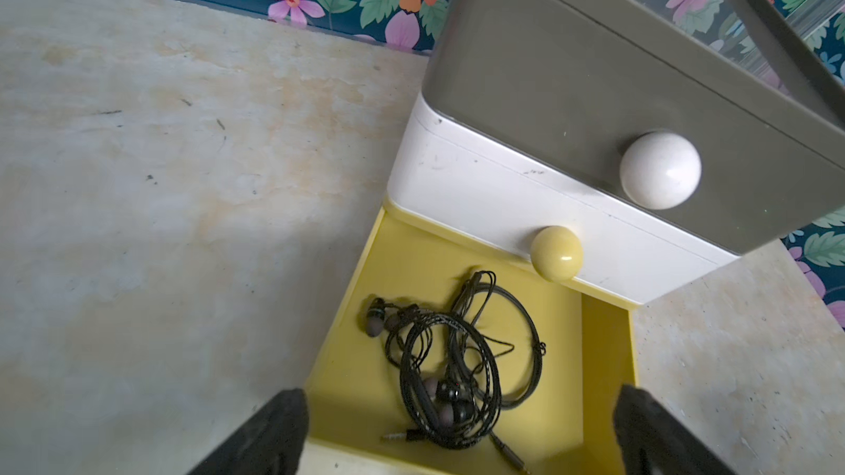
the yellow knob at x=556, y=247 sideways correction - right by 4.6 centimetres
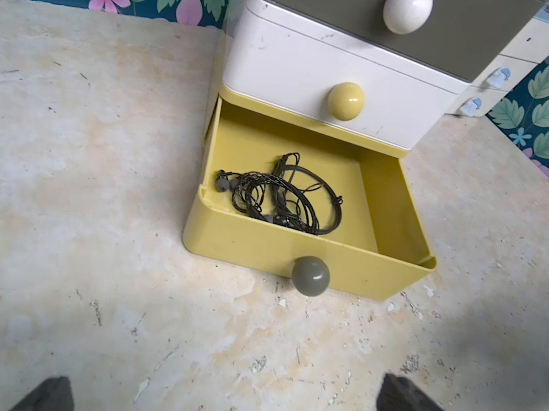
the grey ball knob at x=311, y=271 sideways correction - right by 5.9 centimetres
